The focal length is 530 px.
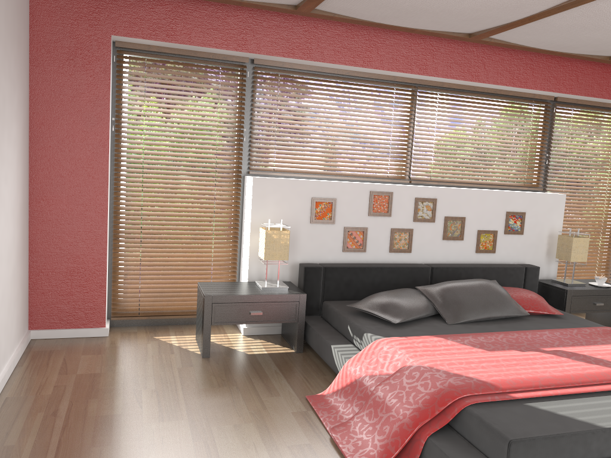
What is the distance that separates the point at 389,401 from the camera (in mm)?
2495

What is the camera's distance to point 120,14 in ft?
11.8

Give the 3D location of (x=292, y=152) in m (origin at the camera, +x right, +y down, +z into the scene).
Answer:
(-0.10, -0.61, 4.26)

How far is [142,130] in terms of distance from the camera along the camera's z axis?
12.9 ft

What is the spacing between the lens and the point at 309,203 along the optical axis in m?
4.06

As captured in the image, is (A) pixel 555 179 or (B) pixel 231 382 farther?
(A) pixel 555 179

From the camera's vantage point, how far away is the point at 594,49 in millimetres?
4089

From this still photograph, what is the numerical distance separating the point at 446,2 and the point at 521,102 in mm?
2146

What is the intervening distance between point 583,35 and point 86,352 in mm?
4009

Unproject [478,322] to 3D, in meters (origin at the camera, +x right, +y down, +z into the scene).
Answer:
(1.19, 0.64, 3.64)

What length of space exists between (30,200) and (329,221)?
2118 millimetres

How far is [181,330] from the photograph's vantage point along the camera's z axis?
4037 millimetres

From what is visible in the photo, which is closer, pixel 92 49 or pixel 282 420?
pixel 282 420

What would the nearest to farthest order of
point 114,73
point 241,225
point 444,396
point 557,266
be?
point 444,396
point 114,73
point 241,225
point 557,266

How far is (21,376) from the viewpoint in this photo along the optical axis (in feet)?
9.96

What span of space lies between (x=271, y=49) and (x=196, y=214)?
1.36 m

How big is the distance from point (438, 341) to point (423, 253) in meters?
1.46

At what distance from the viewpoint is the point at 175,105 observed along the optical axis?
3.99m

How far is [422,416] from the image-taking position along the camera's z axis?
230 cm

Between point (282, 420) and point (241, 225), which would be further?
point (241, 225)

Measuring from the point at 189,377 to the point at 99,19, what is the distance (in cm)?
242

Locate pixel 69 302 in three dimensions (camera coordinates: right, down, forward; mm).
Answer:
(-1656, 517, 3713)

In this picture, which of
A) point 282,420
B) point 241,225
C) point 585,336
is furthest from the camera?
point 241,225
